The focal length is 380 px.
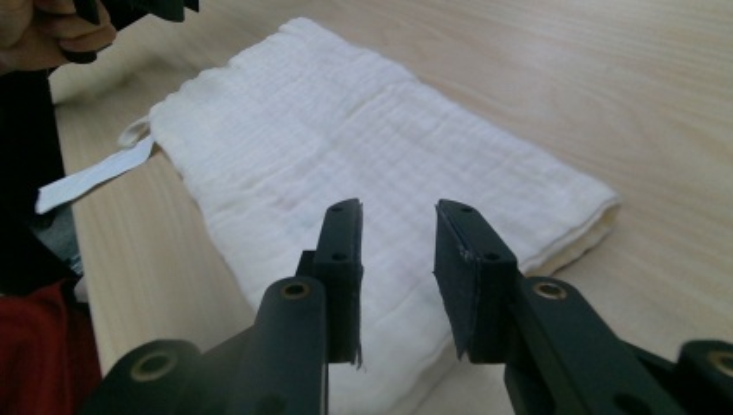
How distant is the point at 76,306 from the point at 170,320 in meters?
0.18

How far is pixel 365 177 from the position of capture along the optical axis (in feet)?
0.62

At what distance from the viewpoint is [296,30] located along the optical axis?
0.973 ft

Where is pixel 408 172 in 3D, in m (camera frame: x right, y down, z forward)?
(0.021, -0.017, 0.181)

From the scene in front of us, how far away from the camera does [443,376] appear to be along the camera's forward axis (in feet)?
0.42

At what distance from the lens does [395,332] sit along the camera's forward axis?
0.14 metres

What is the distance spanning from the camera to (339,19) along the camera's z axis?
0.31 metres

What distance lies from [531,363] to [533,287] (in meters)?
0.01

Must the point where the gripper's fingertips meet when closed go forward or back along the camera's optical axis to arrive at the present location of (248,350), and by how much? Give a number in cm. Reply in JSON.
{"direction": "back", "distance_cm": 5.7}

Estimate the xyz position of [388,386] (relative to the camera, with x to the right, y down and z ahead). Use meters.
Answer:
(0.008, 0.062, 0.129)

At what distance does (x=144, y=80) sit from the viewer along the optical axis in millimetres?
353

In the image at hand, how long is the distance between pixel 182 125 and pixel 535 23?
241 millimetres

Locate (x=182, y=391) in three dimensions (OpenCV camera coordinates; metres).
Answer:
(-0.025, 0.026, 0.052)

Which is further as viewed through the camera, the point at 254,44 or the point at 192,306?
the point at 254,44

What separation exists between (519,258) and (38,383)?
11.49 inches

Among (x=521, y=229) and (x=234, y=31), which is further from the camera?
(x=234, y=31)

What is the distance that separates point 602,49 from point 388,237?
0.518ft

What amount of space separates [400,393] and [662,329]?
0.284 feet

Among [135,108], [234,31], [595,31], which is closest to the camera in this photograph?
[595,31]

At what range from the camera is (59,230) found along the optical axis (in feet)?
4.65

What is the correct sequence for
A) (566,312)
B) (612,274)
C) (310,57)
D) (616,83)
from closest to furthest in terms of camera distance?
(566,312) → (612,274) → (616,83) → (310,57)

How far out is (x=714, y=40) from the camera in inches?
7.17

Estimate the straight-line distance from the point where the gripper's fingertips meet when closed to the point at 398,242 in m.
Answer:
0.05

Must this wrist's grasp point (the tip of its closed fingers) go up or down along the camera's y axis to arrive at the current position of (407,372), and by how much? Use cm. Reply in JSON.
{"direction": "down", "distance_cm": 5.0}

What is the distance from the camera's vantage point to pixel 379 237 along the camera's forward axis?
16.6cm

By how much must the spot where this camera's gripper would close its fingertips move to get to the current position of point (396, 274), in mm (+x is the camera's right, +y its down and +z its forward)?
(4, 21, 40)

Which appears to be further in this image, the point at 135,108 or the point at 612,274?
the point at 135,108
